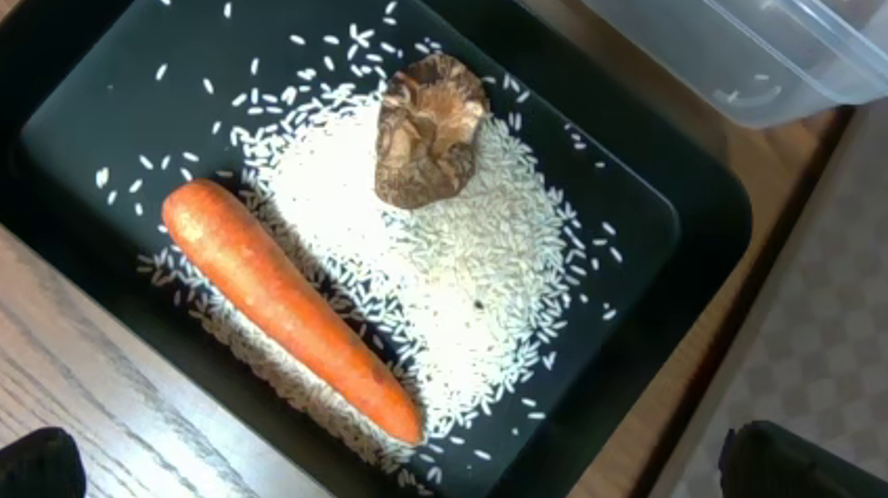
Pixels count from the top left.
[request] Depth to the carrot @ (220,237), please.
(A) 432 millimeters (B) 253 millimeters
[reply] (B) 253 millimeters
[request] Need to know how long the carrot @ (220,237) is before moving on.
(A) 491 millimeters (B) 134 millimeters (C) 257 millimeters
[reply] (B) 134 millimeters
[request] Hey, how wide's the carrot @ (220,237)?
(A) 24 millimeters (B) 50 millimeters (C) 11 millimeters (D) 5 millimeters
[reply] (A) 24 millimeters
